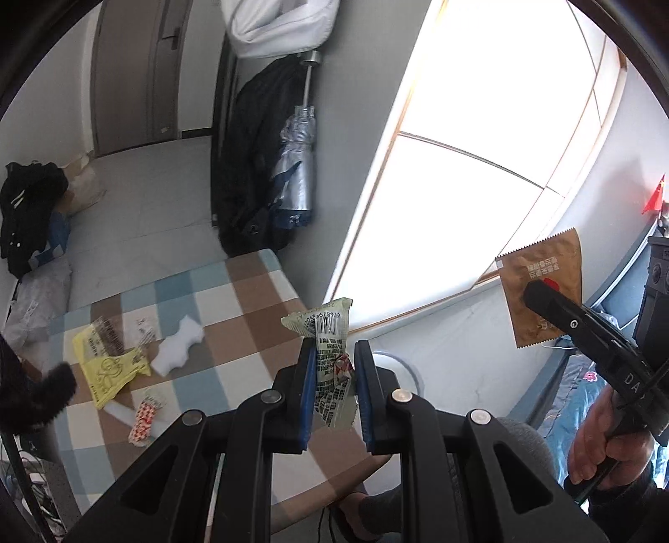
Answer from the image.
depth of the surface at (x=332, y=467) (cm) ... 24.8
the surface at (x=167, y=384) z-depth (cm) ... 25.8
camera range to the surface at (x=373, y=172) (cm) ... 32.0
